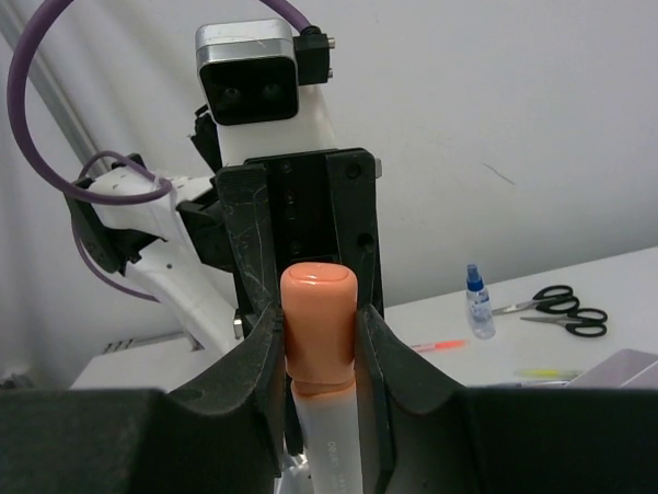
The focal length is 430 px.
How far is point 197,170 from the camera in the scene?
2.623 feet

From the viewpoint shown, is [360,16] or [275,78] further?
[360,16]

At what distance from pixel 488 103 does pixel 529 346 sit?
39.1 cm

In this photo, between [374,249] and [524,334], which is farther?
[524,334]

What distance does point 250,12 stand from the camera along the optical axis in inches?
26.23

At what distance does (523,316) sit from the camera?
0.672m

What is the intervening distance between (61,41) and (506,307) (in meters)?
0.861

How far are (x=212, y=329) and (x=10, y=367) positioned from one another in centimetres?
91.5

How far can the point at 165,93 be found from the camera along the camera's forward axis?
741 millimetres

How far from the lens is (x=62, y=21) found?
69.9 cm

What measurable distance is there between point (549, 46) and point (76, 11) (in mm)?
753

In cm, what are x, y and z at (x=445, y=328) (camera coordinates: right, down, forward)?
(19.1, 13.3, 70.8)

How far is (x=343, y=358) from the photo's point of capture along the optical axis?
0.133 metres

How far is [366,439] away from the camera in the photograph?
10.1cm

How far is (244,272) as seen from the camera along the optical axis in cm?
19.1

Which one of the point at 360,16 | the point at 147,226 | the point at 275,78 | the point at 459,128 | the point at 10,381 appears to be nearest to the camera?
the point at 275,78

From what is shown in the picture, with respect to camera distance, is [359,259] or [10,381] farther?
[10,381]

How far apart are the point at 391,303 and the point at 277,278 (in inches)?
29.16

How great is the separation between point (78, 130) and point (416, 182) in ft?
1.953

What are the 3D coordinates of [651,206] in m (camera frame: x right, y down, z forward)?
(0.577, -0.072, 0.761)

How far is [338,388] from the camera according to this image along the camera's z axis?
14.1 cm

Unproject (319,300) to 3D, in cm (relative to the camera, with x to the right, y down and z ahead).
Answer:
(-0.3, 1.6, 12.6)

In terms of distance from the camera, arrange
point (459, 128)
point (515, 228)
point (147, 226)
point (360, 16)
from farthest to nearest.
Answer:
point (515, 228) > point (459, 128) > point (360, 16) > point (147, 226)
